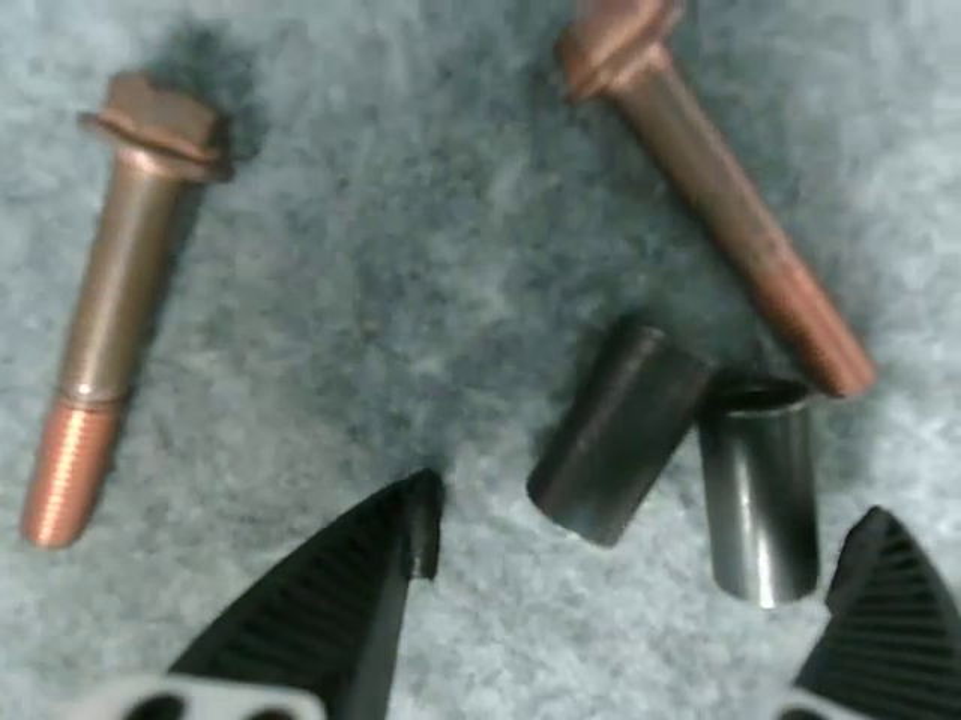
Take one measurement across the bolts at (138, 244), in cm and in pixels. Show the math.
True size ~ 6.7 cm
Opposite edges: (104, 478), (161, 89)
Size in the image = sqrt((161 - 104)**2 + (478 - 89)**2) = 393 px
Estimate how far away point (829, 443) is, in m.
0.131
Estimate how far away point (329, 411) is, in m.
0.121
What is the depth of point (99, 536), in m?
0.124
